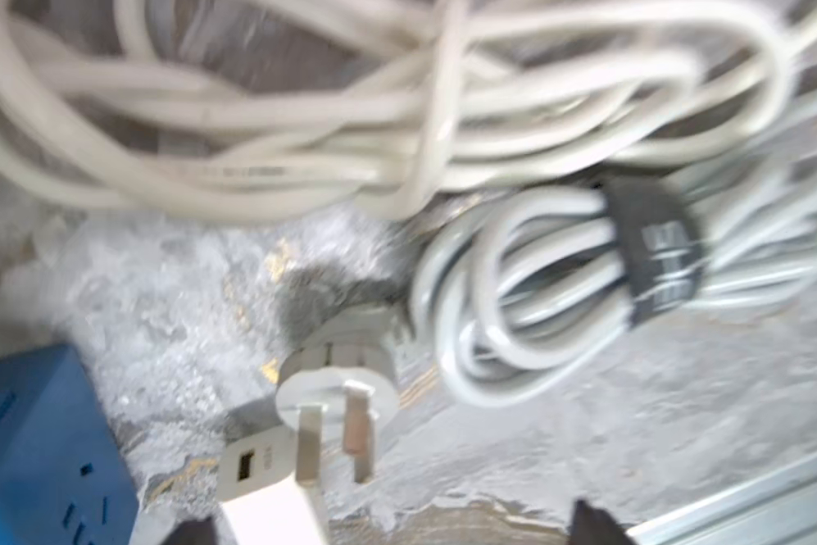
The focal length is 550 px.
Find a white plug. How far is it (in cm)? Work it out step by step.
Pixel: (272, 508)
Endpoints: (232, 532), (321, 495)
Apparent span = √((321 - 232)² + (532 - 495)²) = 96 px
Physical span ≈ 2.7 cm
Depth = focal length × physical span / apparent span = 550 × 2.7 / 96 = 15.5 cm
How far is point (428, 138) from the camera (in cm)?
12.0
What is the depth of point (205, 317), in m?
0.167
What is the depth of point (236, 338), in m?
0.171
